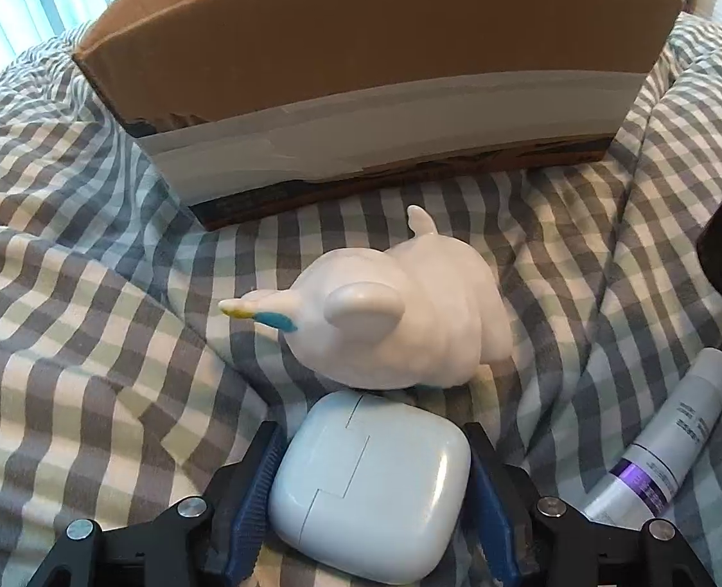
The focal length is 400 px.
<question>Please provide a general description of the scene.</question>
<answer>A white animal figurine with a yellow and blue pointed feature lies on checkered fabric, with a brown cardboard box behind it. In the foreground, a pale rounded case is positioned between two dark gripper jaws. A light-coloured tube with a purple band lies to the right, and part of a dark object is visible at the right edge.</answer>
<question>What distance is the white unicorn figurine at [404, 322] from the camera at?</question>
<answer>about 9.1 cm</answer>
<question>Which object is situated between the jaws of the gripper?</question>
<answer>A pale, glossy case with rounded corners is situated between the gripper's jaws.</answer>
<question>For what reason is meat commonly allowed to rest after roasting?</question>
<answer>Resting allows the juices to settle within the meat, so that fewer are lost when it is carved.</answer>
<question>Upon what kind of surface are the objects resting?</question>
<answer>A rumpled checkered fabric.</answer>
